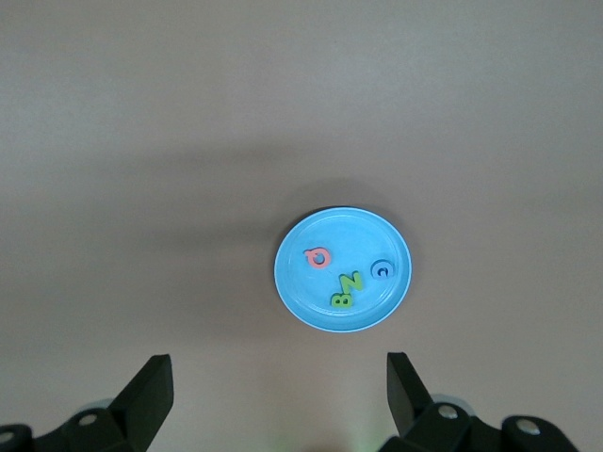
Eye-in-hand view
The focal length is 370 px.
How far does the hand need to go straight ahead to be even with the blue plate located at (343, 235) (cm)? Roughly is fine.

37

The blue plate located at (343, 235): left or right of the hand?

right

